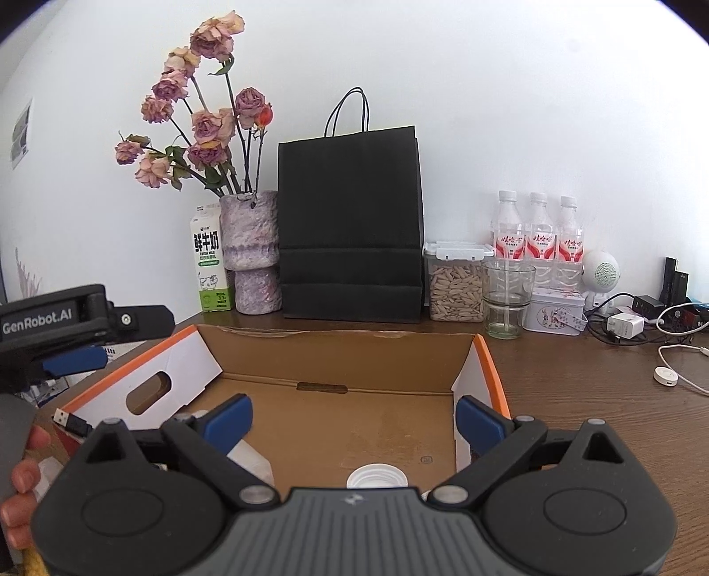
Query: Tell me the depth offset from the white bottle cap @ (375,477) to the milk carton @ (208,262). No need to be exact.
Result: 43 cm
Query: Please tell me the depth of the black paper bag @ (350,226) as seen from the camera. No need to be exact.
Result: 53 cm
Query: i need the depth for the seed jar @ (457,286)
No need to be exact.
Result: 52 cm
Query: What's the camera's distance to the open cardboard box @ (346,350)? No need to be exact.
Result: 34 cm
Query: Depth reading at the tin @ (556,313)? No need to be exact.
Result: 46 cm
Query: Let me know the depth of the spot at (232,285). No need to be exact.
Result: 68 cm
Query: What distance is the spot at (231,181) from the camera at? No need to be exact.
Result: 56 cm
